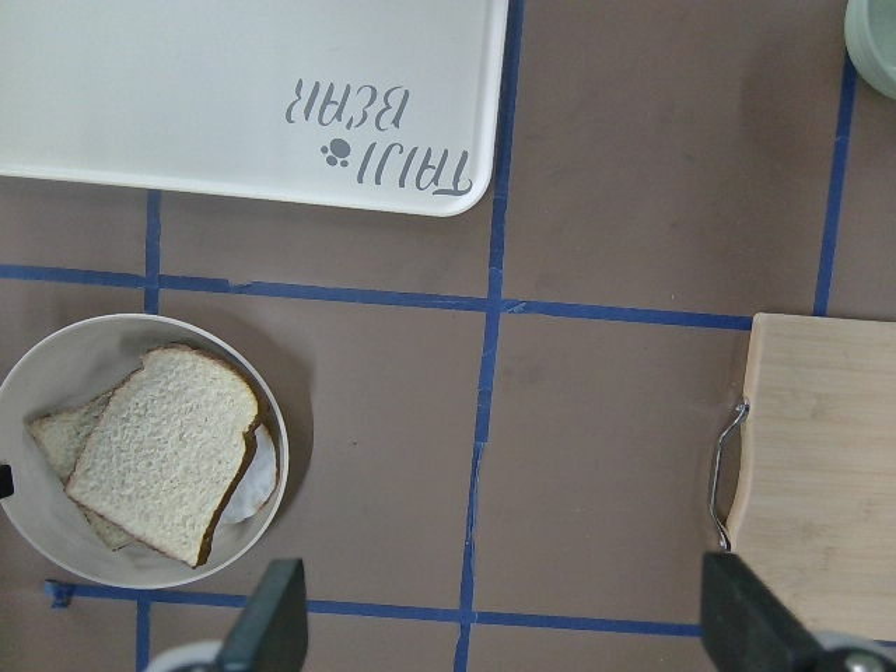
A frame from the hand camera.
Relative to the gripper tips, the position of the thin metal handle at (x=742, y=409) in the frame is higher.
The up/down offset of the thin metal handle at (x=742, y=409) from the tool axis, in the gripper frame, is 29 millimeters down.
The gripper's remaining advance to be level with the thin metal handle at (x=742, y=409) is 308 millimeters.
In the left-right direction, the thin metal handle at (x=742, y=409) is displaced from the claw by 197 millimeters right.
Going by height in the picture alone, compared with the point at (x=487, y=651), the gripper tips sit higher.
